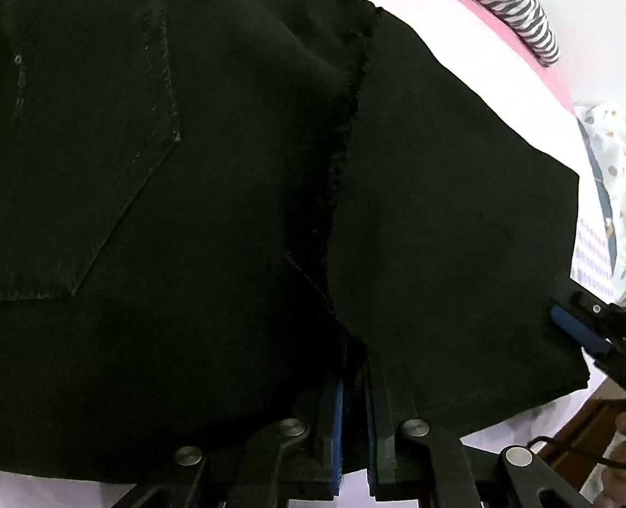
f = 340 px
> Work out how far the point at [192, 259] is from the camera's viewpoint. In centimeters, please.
Somewhere near 10.8 centimeters.
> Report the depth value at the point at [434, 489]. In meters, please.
0.051 meters or so.
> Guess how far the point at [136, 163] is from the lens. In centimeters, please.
10.1 centimeters, roughly.
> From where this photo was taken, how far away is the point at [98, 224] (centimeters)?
I'd say 9.2 centimeters.
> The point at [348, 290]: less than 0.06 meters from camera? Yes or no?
No
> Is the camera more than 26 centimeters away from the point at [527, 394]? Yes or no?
No
